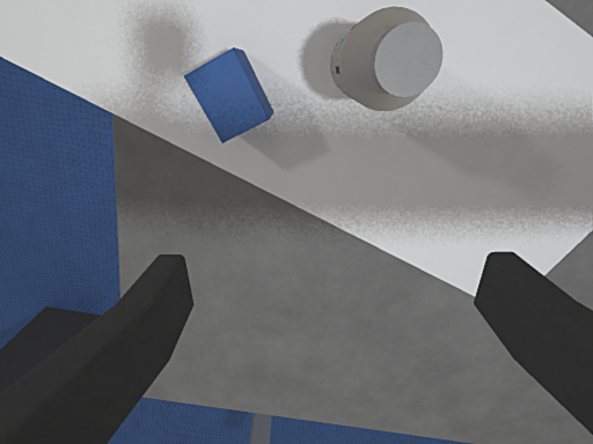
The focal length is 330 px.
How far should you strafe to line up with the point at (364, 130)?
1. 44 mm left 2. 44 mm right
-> 2
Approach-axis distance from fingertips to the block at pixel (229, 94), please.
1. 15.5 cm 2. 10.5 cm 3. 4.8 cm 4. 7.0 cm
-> 1
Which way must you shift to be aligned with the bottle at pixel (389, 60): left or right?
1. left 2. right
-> 2
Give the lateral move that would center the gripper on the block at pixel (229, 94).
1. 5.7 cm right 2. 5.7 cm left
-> 2
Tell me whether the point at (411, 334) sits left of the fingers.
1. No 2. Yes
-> 1
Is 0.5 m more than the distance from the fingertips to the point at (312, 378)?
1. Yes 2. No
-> 1
